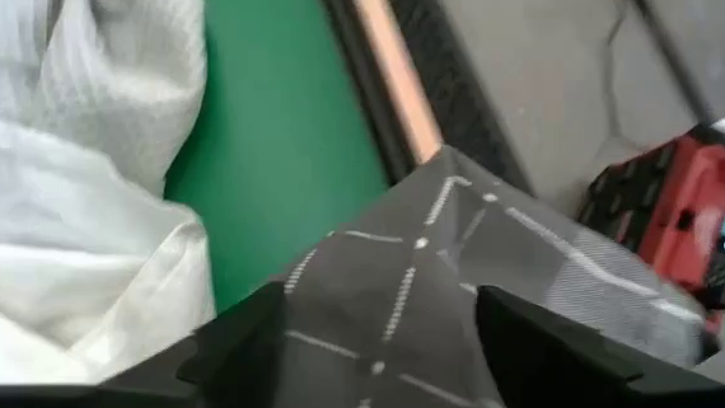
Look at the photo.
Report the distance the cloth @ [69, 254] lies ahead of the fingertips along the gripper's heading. 9.5 cm.
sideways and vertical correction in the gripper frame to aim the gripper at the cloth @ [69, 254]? 15.1 cm left, 3.0 cm down.
